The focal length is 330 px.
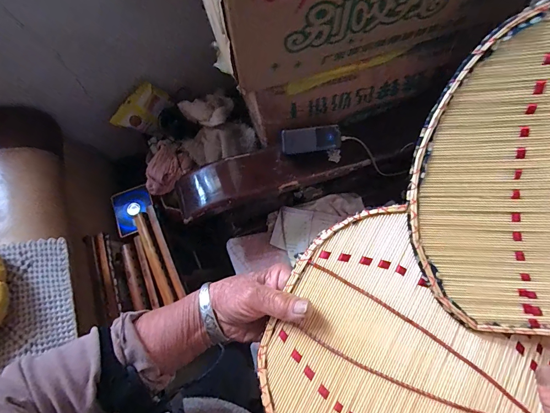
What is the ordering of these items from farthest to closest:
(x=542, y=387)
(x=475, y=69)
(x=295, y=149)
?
(x=295, y=149)
(x=542, y=387)
(x=475, y=69)

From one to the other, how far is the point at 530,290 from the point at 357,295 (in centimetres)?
14.0

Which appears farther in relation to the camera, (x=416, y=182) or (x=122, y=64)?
(x=122, y=64)

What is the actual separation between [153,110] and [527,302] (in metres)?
0.962

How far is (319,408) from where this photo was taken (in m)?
0.278

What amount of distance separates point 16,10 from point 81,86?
217mm

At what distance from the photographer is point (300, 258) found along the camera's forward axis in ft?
1.007

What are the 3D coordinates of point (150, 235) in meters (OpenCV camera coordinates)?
(-0.361, 0.083, 0.962)

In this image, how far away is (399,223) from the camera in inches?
11.80

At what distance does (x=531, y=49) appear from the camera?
25.3 cm

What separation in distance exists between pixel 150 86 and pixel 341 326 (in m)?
0.882

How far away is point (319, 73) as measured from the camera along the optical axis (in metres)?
0.626

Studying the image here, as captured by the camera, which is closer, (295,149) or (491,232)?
(491,232)

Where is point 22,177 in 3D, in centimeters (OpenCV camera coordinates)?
(-63.1, -7.2, 82.2)

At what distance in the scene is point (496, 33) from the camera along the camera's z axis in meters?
0.249

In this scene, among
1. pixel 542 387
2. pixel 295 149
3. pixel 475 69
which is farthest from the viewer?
pixel 295 149

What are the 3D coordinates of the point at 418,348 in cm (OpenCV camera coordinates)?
(11.9, 11.8, 28.1)

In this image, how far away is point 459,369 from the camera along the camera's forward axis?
0.914 ft

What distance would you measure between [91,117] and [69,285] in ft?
1.733

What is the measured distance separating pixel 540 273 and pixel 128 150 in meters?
1.234

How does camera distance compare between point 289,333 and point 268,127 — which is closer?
point 289,333

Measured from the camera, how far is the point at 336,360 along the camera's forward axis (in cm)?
28.4

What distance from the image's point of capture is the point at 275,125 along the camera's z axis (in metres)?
0.750
